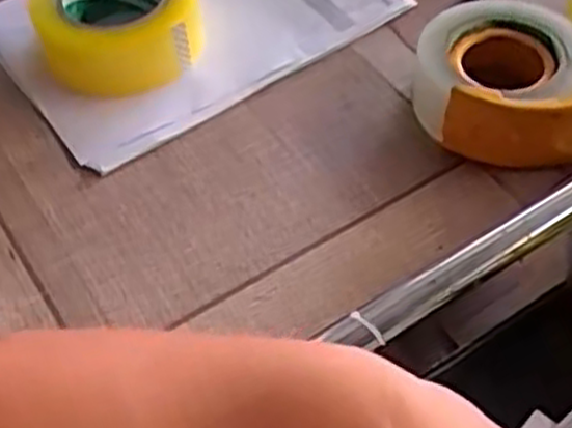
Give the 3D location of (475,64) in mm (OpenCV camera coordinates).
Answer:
(137, -108, 605)

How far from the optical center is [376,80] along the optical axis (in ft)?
2.05

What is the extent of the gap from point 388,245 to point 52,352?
0.830ft

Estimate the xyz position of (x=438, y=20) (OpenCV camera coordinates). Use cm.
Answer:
(10.8, -13.7, 59.6)

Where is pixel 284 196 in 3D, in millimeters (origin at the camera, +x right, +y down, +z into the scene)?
(-1, -12, 558)

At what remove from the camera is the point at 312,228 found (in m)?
0.54

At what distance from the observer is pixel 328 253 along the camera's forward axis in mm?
532

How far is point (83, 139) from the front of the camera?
1.908ft

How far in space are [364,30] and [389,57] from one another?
0.05 meters

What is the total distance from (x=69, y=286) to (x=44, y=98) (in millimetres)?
165

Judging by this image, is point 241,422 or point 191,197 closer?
point 241,422

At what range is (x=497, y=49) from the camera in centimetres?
60.0

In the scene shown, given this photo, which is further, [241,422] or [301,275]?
[301,275]

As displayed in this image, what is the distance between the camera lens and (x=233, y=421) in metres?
0.33

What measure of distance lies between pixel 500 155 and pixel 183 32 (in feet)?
0.83

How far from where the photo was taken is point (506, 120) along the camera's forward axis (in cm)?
53.9

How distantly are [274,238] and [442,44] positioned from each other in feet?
0.63

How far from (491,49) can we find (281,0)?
18.7 centimetres

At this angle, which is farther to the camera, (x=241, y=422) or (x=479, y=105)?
(x=479, y=105)

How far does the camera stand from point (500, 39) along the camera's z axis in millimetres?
599

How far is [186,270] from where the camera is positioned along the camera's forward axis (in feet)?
1.71
